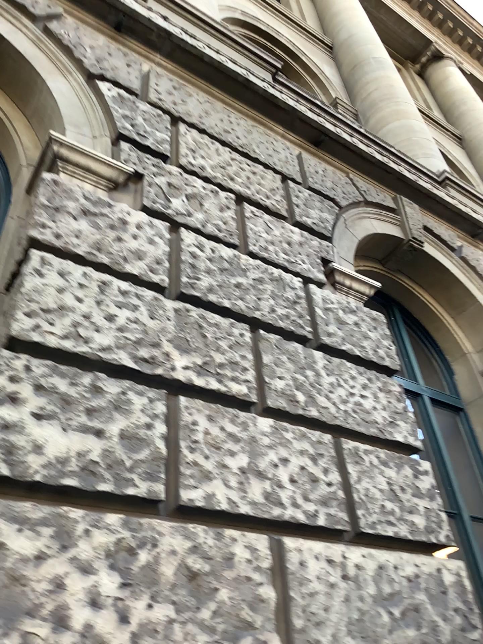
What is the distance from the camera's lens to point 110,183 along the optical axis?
9.14ft

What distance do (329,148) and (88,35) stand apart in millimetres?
2234

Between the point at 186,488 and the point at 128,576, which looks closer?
the point at 128,576

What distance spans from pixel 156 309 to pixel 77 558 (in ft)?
3.59

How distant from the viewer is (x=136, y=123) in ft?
10.4

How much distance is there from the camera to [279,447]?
2346 mm

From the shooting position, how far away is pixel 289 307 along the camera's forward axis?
2975mm

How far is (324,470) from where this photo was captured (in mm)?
2418

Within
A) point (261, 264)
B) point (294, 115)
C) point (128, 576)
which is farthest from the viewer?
point (294, 115)

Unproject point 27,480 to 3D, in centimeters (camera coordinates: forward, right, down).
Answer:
(166, -66, 51)

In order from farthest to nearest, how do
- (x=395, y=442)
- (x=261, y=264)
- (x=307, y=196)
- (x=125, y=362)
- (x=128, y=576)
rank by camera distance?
(x=307, y=196) > (x=261, y=264) > (x=395, y=442) > (x=125, y=362) > (x=128, y=576)

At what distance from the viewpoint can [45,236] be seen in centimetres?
227

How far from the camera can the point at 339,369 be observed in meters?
2.93

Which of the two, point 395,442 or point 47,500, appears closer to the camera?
point 47,500

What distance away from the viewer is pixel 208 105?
388 centimetres

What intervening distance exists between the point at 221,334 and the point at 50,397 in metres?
0.91

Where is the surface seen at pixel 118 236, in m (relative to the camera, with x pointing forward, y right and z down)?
(2.50, -0.57, -0.37)

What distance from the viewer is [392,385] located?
317 centimetres

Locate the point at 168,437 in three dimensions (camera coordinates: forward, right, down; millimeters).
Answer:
(2057, -276, 470)

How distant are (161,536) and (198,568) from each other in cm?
17

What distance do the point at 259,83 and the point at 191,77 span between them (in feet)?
2.07

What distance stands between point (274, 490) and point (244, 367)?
58 cm
